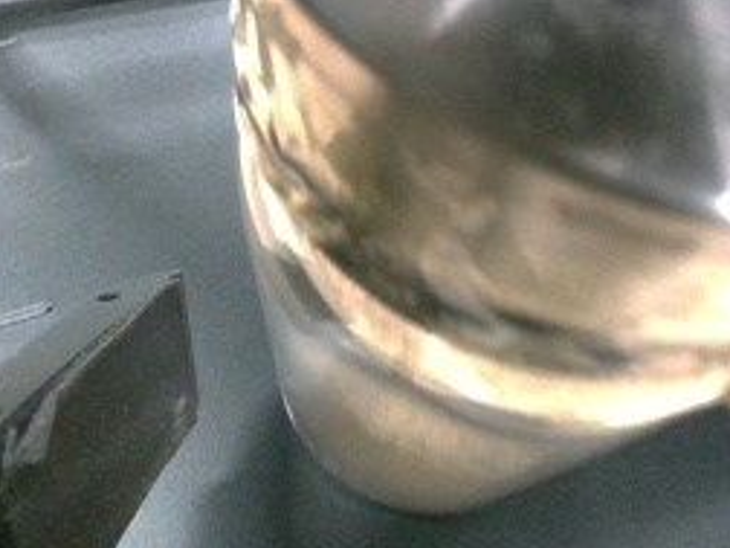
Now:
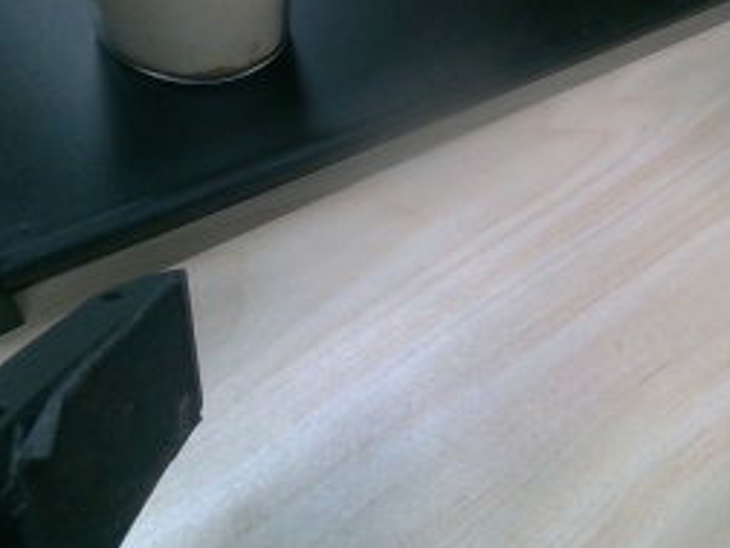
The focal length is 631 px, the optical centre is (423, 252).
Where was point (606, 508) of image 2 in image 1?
out of view
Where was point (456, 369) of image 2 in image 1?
out of view
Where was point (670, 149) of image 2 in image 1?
out of view
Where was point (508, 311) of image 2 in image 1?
out of view
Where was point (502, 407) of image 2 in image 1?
out of view
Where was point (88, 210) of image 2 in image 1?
out of view
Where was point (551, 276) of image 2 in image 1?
out of view
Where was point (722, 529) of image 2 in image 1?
out of view
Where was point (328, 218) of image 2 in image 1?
out of view
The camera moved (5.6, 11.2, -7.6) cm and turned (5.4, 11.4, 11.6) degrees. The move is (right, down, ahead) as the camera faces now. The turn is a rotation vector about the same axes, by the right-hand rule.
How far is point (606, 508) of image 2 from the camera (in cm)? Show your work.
Match in image 1: out of view, so can't triangulate
Depth ≈ 14.9 cm
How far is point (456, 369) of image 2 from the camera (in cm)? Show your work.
Match in image 1: out of view, so can't triangulate
Depth ≈ 16.3 cm
